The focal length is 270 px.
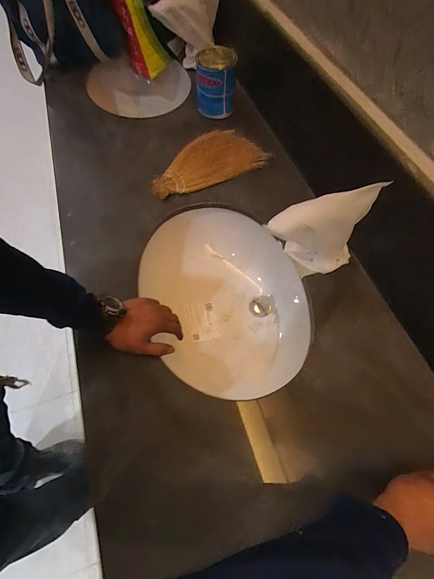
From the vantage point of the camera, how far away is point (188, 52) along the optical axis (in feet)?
2.852

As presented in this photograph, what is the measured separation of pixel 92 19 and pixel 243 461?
4.149ft

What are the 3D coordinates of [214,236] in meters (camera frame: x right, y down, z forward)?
(-0.006, -0.138, 0.713)

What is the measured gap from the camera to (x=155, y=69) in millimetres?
949

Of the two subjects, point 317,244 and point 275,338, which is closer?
point 317,244

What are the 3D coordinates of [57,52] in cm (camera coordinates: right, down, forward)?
(-53.8, -80.0, 92.6)

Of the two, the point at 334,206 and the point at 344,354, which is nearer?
the point at 334,206

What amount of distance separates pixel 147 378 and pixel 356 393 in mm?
351

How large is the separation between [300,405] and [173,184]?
53.9 centimetres

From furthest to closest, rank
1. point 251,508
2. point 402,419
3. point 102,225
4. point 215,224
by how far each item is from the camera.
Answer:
point 215,224 → point 102,225 → point 402,419 → point 251,508

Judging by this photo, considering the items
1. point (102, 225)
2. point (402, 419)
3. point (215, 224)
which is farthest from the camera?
point (215, 224)

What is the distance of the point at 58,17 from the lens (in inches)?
32.09

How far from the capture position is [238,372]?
631mm

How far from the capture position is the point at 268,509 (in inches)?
15.15

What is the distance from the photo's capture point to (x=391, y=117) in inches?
17.05

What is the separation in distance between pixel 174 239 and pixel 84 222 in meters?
0.211

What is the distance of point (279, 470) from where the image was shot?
411 mm

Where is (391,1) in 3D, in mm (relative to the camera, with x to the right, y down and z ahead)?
(298, -491, 467)

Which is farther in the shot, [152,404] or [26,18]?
[26,18]

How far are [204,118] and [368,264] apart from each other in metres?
0.612

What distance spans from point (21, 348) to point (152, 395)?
3.536 feet

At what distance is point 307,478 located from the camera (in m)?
0.404

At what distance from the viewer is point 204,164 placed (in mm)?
689
